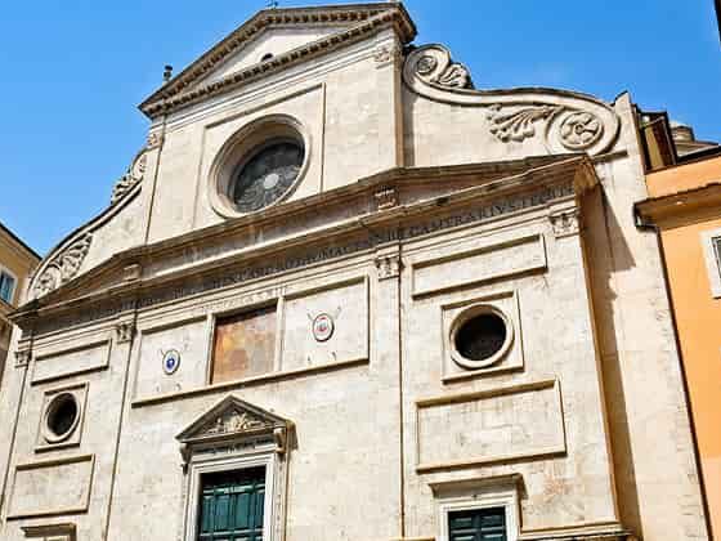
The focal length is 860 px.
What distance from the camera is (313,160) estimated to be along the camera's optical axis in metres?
17.4

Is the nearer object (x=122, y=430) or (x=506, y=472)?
(x=506, y=472)

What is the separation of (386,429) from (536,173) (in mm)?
4732

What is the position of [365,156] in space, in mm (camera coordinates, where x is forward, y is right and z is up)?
(16660, 81, 2203)

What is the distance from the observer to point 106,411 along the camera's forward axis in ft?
54.5

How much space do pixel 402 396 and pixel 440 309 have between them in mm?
1564

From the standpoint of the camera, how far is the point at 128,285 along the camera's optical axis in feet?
58.1

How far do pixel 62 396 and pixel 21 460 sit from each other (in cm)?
152

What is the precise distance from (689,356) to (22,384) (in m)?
13.4

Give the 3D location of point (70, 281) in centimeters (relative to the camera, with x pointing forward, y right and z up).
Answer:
(1908, -656, -25)

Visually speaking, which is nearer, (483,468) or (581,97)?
(483,468)

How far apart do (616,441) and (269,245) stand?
23.7 feet

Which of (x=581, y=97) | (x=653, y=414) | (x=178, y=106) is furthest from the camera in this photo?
(x=178, y=106)

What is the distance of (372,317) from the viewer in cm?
1473

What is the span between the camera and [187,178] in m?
19.1

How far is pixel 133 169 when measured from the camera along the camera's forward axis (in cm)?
2043

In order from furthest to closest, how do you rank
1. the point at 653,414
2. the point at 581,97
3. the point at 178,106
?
1. the point at 178,106
2. the point at 581,97
3. the point at 653,414

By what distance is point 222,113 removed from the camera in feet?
64.1

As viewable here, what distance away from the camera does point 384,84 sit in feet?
56.5

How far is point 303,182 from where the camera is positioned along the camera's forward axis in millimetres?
17243

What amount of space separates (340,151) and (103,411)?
695 cm

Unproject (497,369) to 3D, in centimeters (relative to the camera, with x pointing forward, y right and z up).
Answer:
(1316, 207, -149)
